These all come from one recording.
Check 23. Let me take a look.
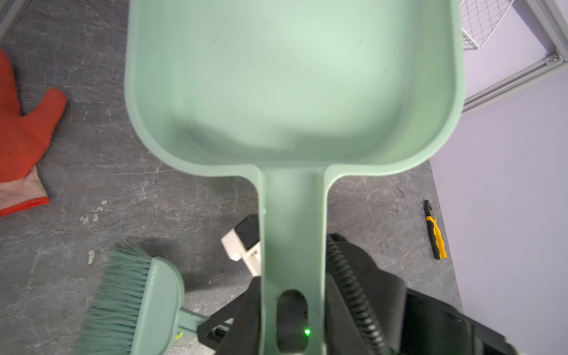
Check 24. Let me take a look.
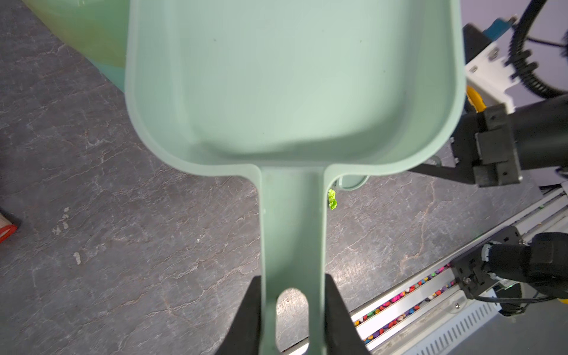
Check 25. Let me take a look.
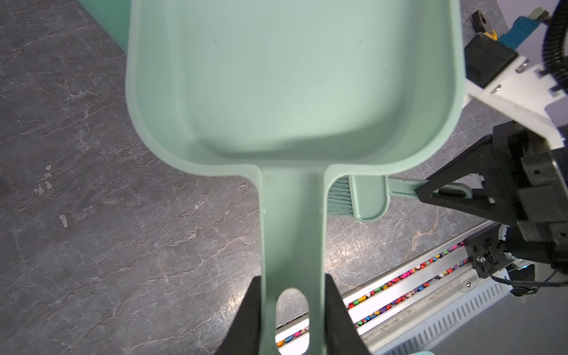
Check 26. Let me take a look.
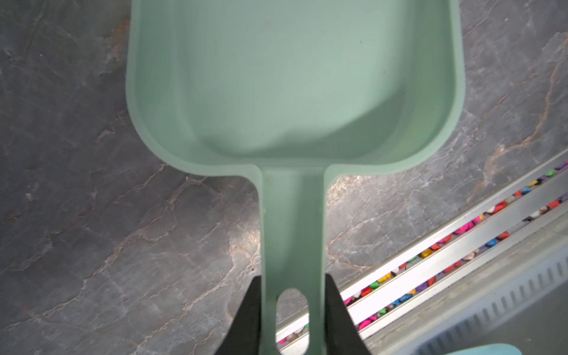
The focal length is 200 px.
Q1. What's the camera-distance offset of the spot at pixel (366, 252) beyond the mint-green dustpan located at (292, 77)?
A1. about 7.0 cm

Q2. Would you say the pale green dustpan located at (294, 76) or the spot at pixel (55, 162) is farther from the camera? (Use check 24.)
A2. the spot at pixel (55, 162)

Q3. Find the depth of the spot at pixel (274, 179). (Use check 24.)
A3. about 7.6 cm

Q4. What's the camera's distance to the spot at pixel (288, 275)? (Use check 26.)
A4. about 7.6 cm

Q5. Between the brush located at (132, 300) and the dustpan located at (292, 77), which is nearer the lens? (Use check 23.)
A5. the dustpan

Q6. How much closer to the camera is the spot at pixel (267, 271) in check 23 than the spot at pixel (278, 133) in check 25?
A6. 3.5 cm

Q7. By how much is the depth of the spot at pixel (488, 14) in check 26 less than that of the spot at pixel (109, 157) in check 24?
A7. 16.7 cm

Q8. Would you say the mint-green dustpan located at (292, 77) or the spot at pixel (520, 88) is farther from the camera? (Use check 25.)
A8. the spot at pixel (520, 88)

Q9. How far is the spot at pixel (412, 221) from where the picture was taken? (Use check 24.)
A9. about 40.4 cm

